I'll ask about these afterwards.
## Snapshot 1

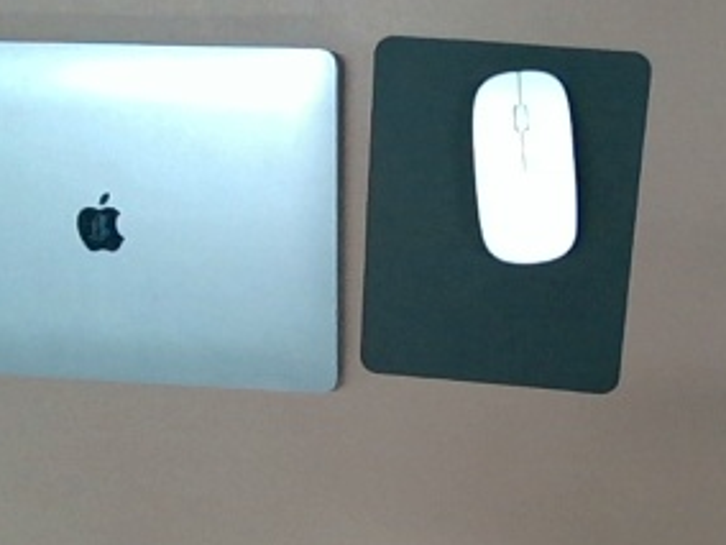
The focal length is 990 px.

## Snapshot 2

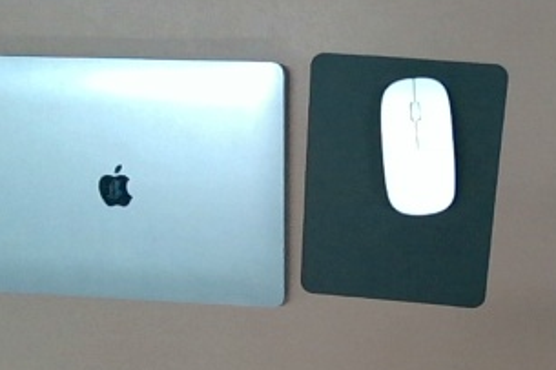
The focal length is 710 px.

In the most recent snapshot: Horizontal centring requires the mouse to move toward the left.
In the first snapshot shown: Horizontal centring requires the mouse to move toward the left.
